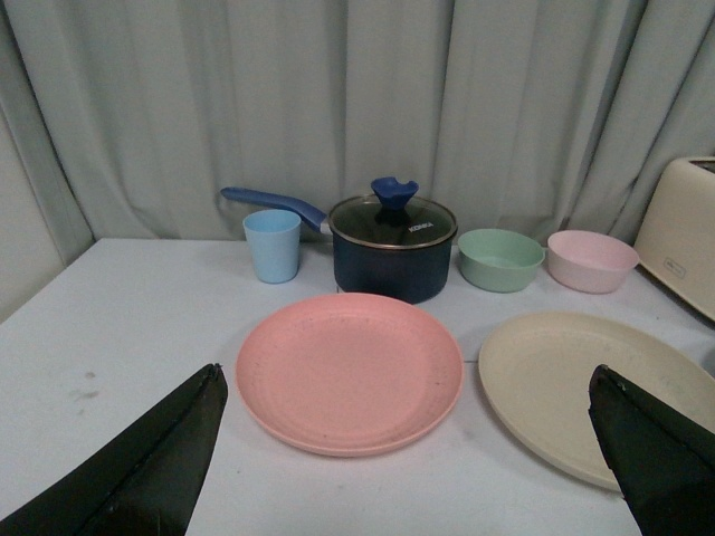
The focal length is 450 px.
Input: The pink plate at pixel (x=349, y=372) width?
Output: 220 millimetres
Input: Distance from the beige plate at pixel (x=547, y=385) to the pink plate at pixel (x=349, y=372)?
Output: 201 millimetres
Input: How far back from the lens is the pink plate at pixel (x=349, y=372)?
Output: 469 millimetres
